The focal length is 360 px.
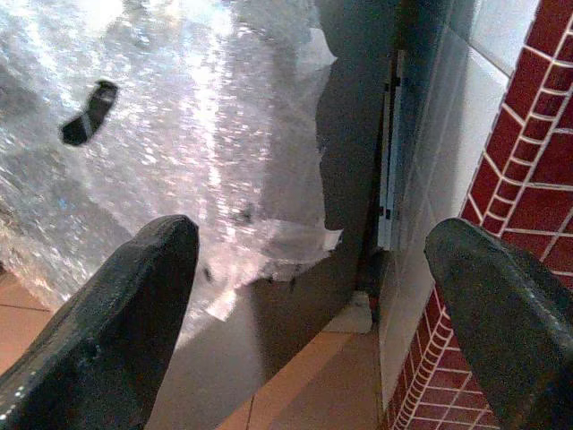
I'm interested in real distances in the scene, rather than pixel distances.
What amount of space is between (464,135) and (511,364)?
418mm

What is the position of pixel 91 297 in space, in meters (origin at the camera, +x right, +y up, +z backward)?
(-0.033, -0.015, -0.061)

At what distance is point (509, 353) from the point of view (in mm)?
69

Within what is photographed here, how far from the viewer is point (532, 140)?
279 mm

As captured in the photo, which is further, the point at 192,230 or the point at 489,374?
the point at 192,230

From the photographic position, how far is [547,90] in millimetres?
256

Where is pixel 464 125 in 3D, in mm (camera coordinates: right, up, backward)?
(213, 100, -434)

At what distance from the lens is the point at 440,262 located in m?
0.10

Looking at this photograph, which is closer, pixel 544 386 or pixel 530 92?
pixel 544 386

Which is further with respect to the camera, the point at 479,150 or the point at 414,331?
the point at 414,331

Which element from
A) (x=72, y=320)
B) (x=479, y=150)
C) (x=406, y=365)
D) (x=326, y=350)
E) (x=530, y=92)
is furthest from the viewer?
(x=326, y=350)

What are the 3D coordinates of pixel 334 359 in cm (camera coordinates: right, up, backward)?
(11.7, -35.9, -87.1)

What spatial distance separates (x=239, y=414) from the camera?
790 millimetres

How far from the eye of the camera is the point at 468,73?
431mm

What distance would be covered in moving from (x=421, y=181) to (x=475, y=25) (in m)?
0.25

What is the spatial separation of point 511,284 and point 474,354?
0.02 m

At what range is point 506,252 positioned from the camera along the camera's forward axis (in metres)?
0.08

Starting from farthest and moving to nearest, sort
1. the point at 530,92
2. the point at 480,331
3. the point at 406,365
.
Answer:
1. the point at 406,365
2. the point at 530,92
3. the point at 480,331

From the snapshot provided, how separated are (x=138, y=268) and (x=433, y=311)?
0.45m

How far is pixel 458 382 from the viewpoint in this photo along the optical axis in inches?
19.55

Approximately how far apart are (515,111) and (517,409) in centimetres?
29.0

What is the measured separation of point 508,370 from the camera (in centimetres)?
7.0

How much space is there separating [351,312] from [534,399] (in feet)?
2.87
